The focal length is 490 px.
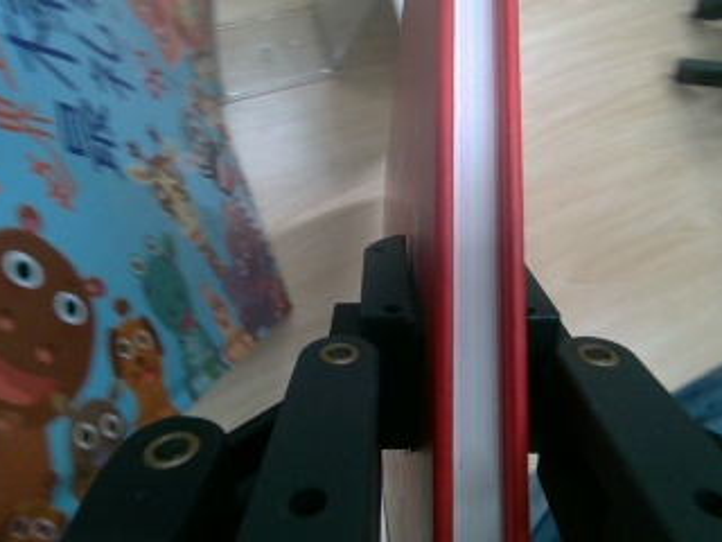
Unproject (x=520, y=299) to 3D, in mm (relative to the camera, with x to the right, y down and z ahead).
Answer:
(23, 4, 70)

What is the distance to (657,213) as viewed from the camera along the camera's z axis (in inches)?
15.86

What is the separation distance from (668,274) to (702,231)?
55 millimetres

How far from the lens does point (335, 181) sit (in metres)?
0.334

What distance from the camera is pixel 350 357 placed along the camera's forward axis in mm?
76

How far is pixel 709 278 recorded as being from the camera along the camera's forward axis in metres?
0.416

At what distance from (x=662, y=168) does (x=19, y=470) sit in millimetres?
465

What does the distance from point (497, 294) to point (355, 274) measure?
26.7 cm

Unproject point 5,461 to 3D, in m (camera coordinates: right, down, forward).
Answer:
(-0.075, 0.041, 0.107)

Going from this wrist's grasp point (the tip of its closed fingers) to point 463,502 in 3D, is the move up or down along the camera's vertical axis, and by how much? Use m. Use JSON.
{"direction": "down", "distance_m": 0.026}

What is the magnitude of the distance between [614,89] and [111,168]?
38.9cm

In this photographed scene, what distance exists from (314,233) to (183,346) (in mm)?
158

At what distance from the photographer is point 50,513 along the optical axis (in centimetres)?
11.4

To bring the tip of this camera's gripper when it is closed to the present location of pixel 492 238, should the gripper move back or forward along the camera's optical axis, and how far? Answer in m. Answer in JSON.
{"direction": "back", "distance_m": 0.040}

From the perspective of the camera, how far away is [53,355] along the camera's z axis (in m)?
0.126

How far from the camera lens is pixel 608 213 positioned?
390mm

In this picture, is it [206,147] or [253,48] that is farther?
[253,48]

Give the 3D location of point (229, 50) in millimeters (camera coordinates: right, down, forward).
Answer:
(-85, -142, 318)

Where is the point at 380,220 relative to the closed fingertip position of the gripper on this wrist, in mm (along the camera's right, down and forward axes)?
(-3, -42, 229)

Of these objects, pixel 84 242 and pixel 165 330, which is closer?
pixel 84 242

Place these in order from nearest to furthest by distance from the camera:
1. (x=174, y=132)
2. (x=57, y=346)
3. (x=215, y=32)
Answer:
(x=57, y=346)
(x=174, y=132)
(x=215, y=32)

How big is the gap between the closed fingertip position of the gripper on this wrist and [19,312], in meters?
0.098

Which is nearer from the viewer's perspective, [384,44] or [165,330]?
[165,330]

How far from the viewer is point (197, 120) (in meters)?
0.268

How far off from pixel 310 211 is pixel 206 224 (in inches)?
4.04

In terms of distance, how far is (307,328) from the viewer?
329mm

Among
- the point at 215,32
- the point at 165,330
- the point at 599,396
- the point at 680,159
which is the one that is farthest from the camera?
the point at 680,159
